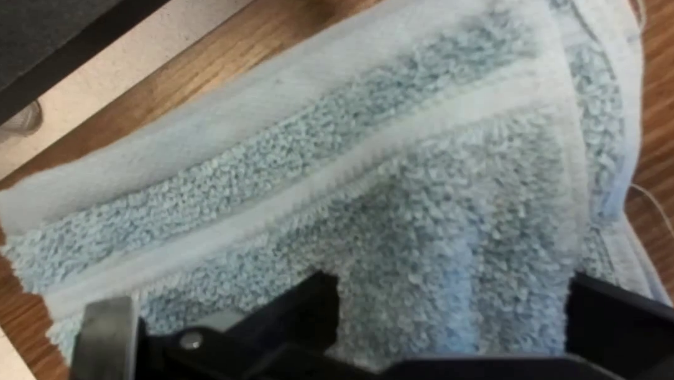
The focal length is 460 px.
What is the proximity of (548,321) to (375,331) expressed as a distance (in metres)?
0.05

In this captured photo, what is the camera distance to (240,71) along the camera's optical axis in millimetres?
149

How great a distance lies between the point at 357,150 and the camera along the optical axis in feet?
0.44

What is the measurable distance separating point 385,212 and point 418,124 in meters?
0.03

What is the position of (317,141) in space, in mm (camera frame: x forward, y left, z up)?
(137, 6, 14)

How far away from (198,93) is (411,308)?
9.5 centimetres

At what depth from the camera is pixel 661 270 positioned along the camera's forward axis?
0.441 feet

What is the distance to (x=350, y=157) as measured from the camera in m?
0.13

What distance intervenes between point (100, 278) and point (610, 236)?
15.7 centimetres

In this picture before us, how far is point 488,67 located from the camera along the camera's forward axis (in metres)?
0.13

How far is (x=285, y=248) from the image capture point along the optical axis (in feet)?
0.46

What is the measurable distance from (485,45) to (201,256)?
104mm

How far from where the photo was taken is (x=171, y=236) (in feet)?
0.47

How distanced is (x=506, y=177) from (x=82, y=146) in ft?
0.45

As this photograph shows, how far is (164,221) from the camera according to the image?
144mm

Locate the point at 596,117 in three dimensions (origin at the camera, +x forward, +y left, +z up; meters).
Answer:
(0.126, -0.073, 0.020)

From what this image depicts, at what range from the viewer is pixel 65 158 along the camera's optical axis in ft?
0.52

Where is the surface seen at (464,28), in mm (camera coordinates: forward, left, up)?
(127, -35, 45)
